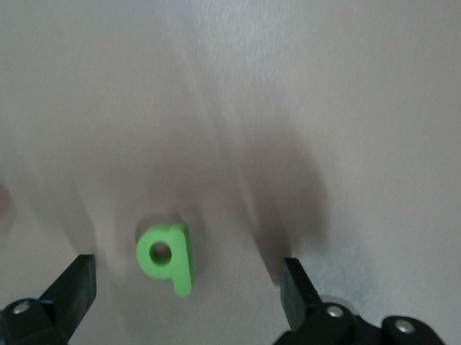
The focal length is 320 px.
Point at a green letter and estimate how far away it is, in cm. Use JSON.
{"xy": [176, 267], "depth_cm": 14.5}
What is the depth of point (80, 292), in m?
0.134
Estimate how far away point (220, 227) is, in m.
0.149
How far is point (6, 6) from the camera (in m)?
0.145
